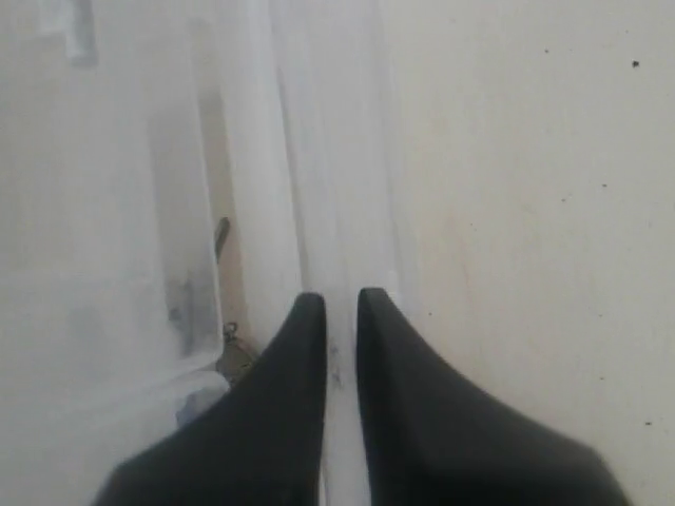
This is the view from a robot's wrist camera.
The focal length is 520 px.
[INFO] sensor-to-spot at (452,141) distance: 237 millimetres
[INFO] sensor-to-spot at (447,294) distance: 241 millimetres
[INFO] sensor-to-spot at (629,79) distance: 201 millimetres
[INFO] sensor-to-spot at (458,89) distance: 235 millimetres
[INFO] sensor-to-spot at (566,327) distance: 216 millimetres
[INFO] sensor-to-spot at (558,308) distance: 217 millimetres
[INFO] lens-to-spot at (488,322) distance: 232 millimetres
